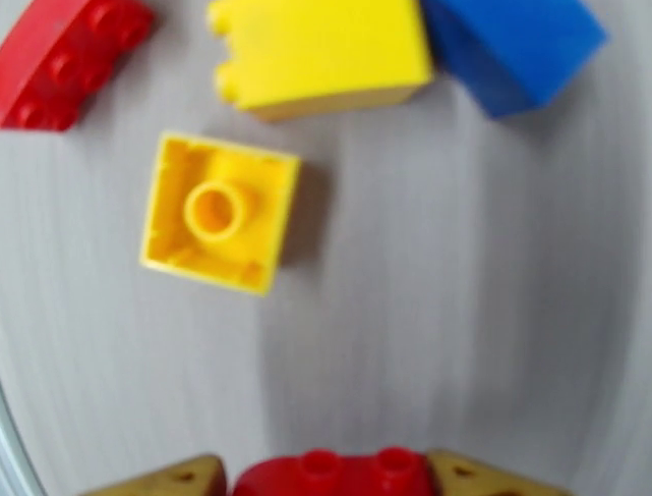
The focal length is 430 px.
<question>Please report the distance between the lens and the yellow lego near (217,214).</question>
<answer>9.8 cm</answer>
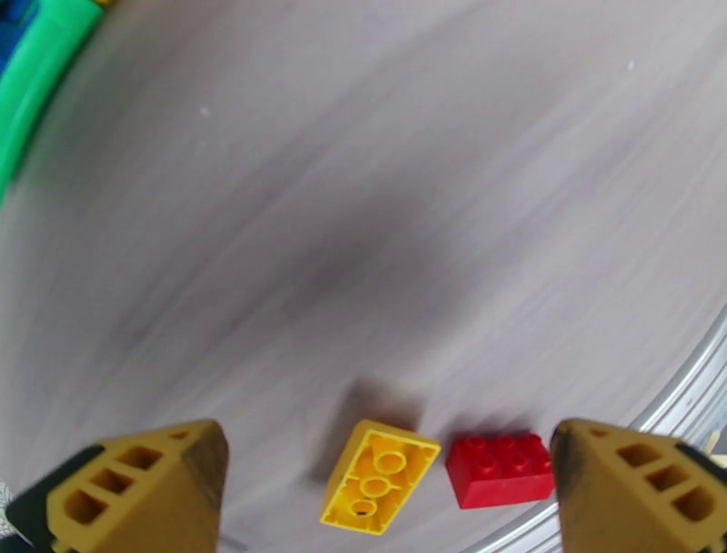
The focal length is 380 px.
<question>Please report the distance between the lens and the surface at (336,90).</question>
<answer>12.7 cm</answer>
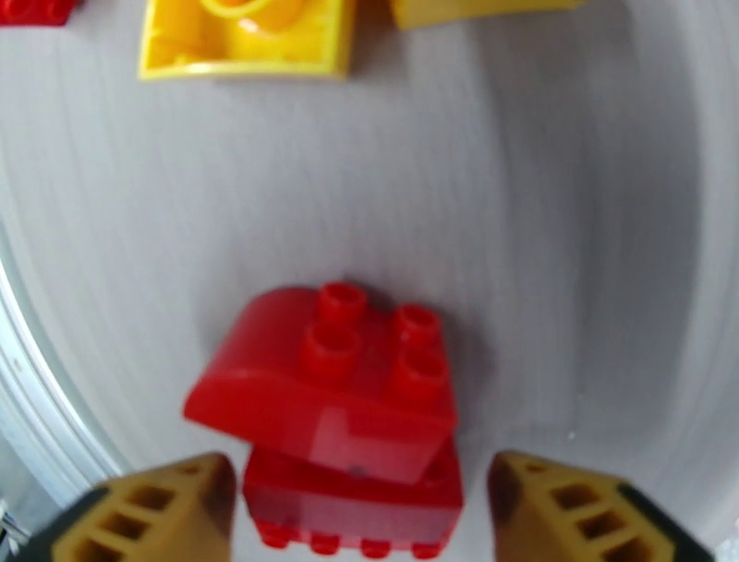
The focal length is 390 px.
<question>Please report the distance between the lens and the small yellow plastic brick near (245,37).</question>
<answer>5.8 cm</answer>
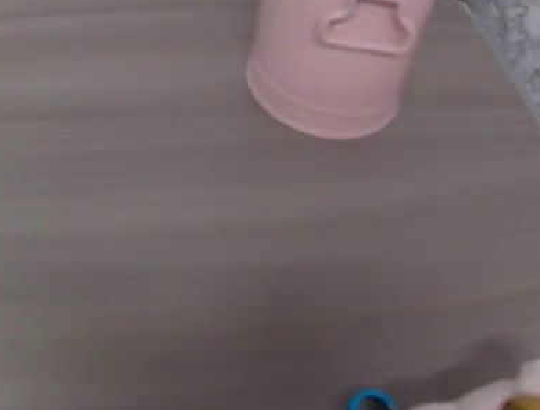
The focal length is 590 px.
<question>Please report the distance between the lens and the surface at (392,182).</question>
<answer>30.4 cm</answer>
